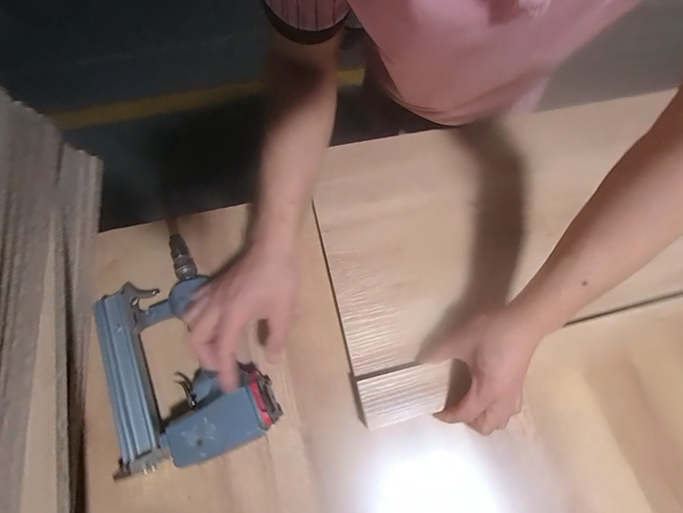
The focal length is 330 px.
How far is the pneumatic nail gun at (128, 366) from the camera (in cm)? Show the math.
Edges: (170, 235), (263, 436)
Actual size ≈ 25.8 cm
Size in the image = √((263 - 170)² + (436 - 235)²) = 221 px
Depth = focal length × actual size / size in the image = 330 × 25.8 / 221 = 38.5 cm
